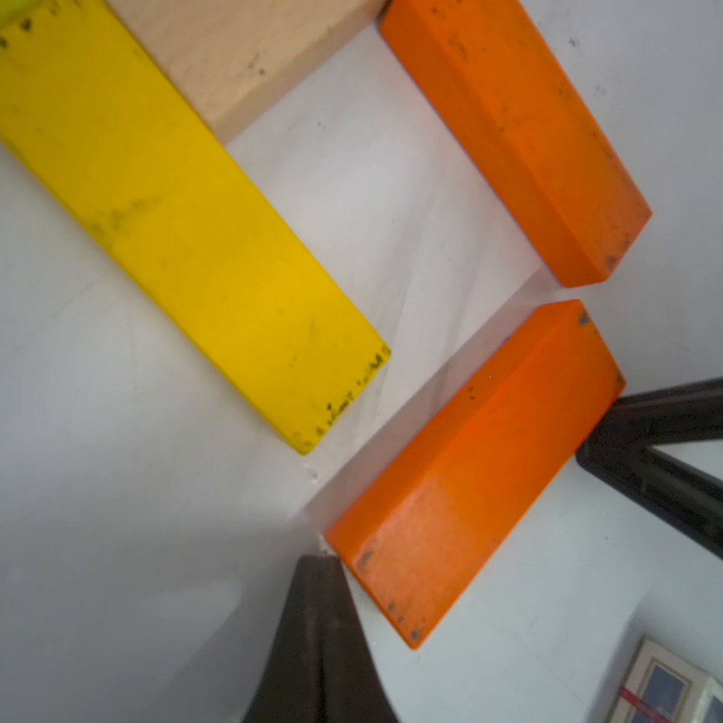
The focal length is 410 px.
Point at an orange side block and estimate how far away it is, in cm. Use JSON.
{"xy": [422, 531], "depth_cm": 9.2}
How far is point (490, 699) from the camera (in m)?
0.113
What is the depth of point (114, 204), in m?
0.073
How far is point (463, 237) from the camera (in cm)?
11.2
